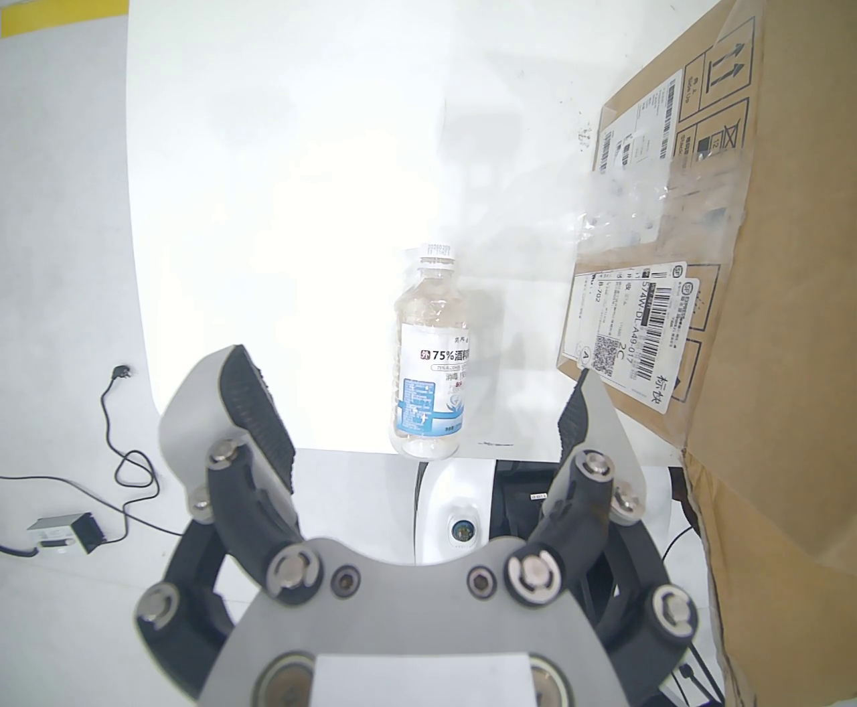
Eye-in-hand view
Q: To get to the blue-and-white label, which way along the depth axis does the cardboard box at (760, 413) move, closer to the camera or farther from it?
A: farther
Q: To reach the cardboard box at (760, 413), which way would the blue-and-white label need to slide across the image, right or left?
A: right
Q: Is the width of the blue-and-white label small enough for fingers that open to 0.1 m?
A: Yes
